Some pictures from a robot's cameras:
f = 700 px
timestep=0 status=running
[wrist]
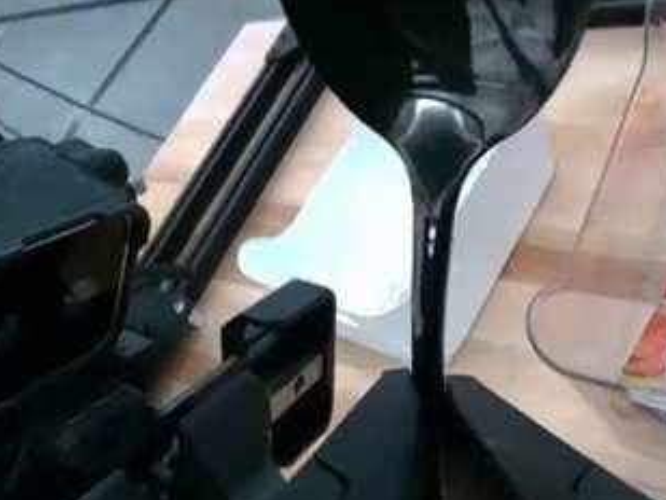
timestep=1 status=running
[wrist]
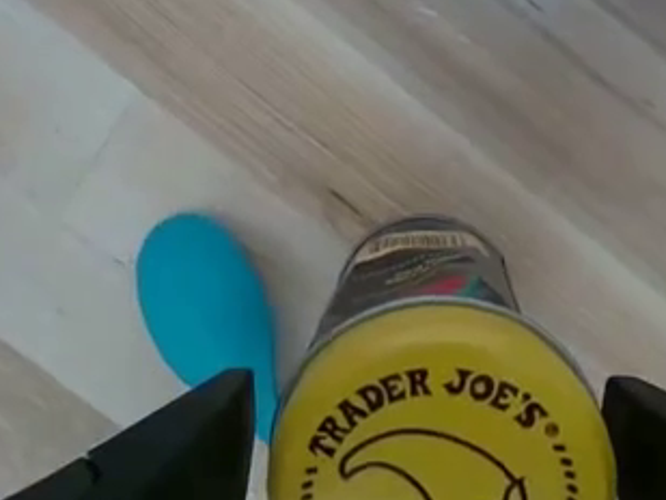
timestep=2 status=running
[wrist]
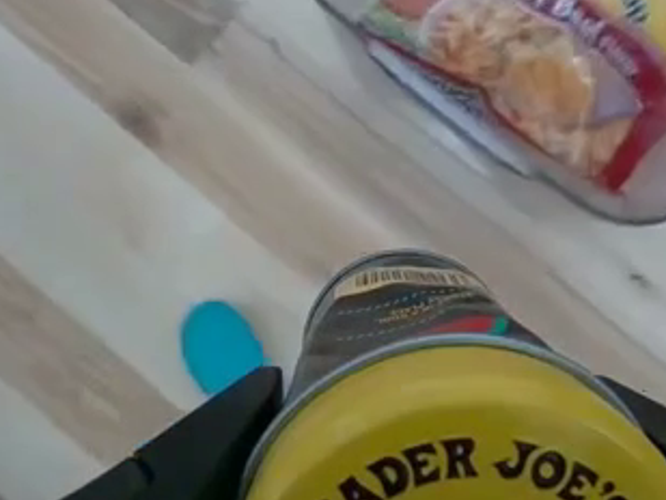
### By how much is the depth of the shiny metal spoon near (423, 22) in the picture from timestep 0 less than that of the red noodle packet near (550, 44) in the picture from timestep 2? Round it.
7 inches

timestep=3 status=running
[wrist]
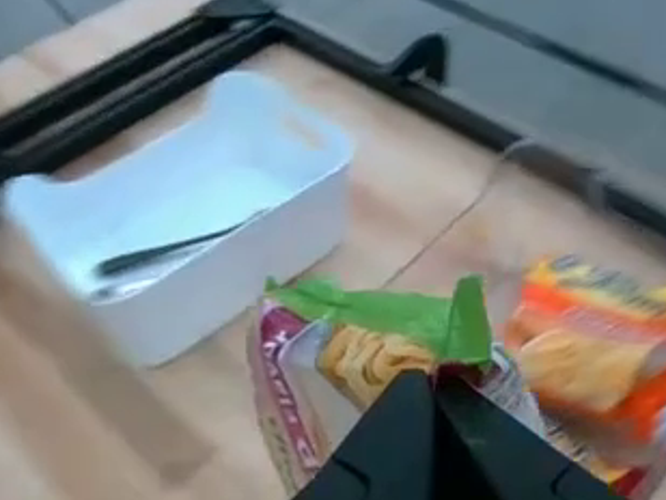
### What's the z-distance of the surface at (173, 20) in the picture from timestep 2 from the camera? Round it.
14 inches

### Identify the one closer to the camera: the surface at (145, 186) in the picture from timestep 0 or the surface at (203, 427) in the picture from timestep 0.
the surface at (203, 427) in the picture from timestep 0

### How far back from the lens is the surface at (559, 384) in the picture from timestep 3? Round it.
15 inches

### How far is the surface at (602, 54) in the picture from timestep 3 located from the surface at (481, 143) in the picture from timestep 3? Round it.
73 inches

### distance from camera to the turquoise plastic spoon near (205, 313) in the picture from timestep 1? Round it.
8 inches

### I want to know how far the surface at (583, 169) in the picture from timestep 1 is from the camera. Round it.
7 inches

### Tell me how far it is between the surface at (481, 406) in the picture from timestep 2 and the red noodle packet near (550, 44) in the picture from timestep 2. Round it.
10 inches

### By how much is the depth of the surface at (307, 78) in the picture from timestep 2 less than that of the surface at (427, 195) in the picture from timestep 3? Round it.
8 inches

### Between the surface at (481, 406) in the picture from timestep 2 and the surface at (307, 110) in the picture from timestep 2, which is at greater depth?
the surface at (307, 110) in the picture from timestep 2

